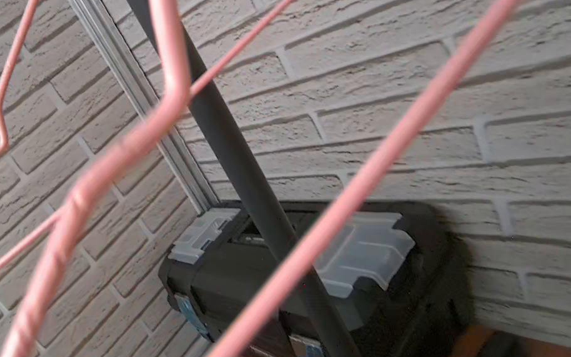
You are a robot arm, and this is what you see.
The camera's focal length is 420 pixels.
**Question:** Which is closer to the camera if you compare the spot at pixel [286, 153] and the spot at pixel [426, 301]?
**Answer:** the spot at pixel [426, 301]

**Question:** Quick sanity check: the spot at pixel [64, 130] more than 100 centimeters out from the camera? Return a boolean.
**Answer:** false

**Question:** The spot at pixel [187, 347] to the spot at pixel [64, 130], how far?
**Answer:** about 47.3 centimeters

